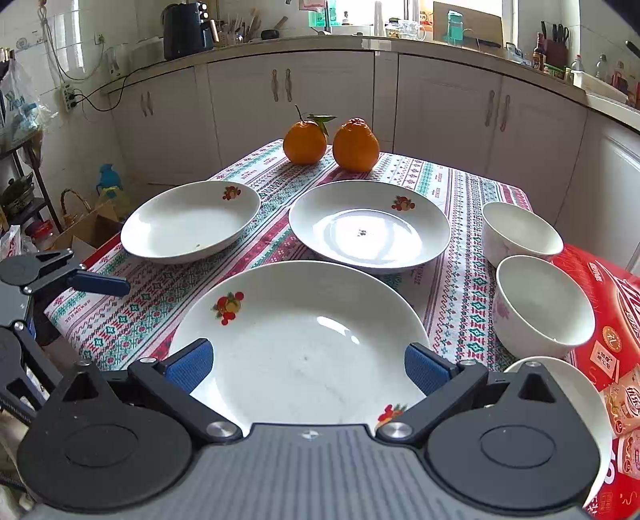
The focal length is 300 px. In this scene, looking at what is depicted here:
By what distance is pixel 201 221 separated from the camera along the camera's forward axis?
375 mm

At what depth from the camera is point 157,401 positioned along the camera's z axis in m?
0.066

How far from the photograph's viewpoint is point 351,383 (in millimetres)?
200

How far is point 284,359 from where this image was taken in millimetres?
218

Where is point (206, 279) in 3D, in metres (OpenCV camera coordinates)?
(-0.107, 0.005, 0.296)

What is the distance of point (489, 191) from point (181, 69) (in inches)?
55.40

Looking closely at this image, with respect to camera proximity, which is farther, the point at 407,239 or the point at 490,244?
the point at 407,239

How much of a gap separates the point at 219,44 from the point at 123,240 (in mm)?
1364

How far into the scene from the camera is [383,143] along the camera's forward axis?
105.7 cm

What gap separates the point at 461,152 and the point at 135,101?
1679 millimetres

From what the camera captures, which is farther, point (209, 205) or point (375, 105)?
point (375, 105)

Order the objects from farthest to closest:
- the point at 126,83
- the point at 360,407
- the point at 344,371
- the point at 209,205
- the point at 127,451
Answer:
the point at 126,83, the point at 209,205, the point at 344,371, the point at 360,407, the point at 127,451

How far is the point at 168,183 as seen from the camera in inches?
63.47

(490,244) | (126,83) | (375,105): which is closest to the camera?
(490,244)

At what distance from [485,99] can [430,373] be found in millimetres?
1105

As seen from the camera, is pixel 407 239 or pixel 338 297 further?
pixel 407 239

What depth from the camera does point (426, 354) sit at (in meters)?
0.110

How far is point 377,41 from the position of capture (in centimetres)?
77.8

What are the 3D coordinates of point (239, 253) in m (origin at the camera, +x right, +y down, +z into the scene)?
(-0.080, -0.025, 0.327)

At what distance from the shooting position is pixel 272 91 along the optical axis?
1.057 m

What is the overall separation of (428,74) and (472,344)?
3.290 feet

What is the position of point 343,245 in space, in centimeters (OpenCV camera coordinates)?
(3.7, -3.3, 32.8)

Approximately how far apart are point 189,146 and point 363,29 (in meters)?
1.099
